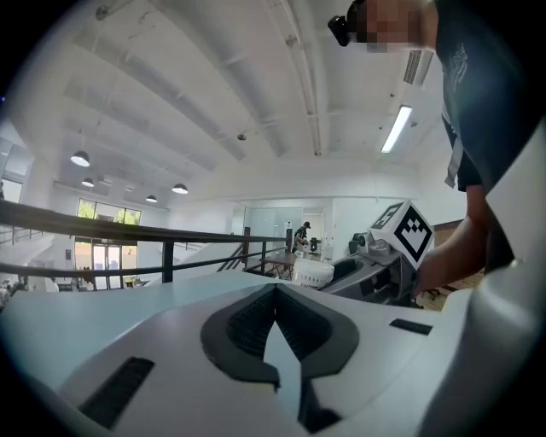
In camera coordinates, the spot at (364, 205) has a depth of 289 cm.
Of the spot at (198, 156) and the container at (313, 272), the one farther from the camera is the spot at (198, 156).
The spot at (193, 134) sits 298 cm from the camera.
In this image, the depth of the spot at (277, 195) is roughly 369 cm.
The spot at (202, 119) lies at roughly 261 cm from the camera.
